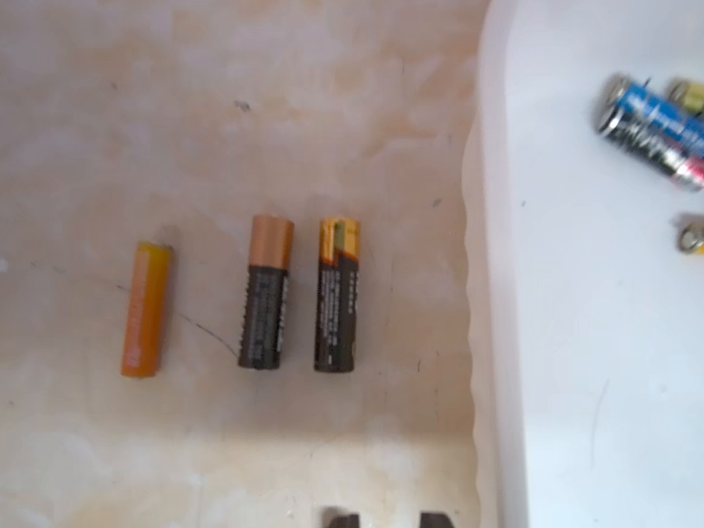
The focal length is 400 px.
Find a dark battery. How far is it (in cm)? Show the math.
Pixel: (338, 268)
Opposite edges: (333, 372), (341, 218)
Size in pixels = √((341 - 333)² + (372 - 218)²) = 154 px
Actual size ≈ 4.8 cm
Distance from the camera = focal length · actual size / size in pixels = 400 · 4.8 / 154 = 12.5 cm
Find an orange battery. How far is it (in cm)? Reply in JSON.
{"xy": [154, 256], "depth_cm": 13.6}
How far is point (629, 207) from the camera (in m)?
0.15
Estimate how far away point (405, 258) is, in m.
0.15
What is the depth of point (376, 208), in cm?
14.9
